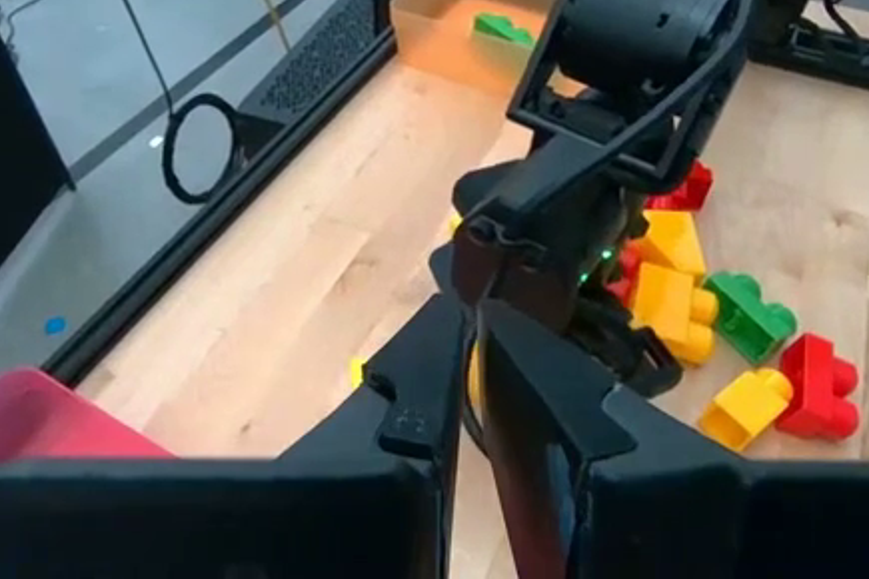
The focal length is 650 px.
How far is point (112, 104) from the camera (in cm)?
207.1
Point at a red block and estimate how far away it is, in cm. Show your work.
Pixel: (820, 418)
Endpoints: (815, 438), (824, 337)
Size in pixels = sqrt((824 - 815)^2 + (438 - 337)^2) = 101 px
Actual size: about 6.8 cm
Distance from the camera = focal length * actual size / size in pixels = 650 * 6.8 / 101 = 43.8 cm
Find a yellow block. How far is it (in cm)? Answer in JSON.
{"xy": [752, 400], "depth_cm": 41.2}
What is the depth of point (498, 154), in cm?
61.6
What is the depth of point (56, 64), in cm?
222.6
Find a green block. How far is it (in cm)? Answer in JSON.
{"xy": [756, 322], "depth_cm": 44.7}
